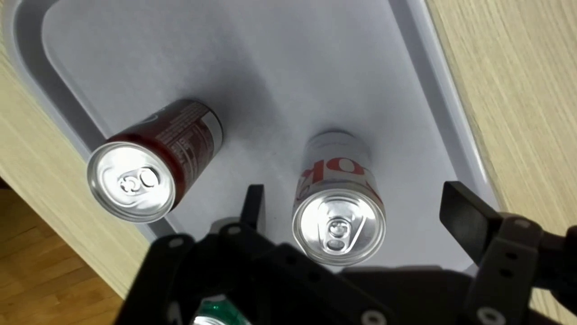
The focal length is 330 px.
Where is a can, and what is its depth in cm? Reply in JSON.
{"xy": [149, 163], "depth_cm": 19.1}
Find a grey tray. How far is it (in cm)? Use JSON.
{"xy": [301, 67], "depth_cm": 26.1}
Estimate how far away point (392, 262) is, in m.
0.324
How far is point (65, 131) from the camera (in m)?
0.288
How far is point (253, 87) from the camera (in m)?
0.271
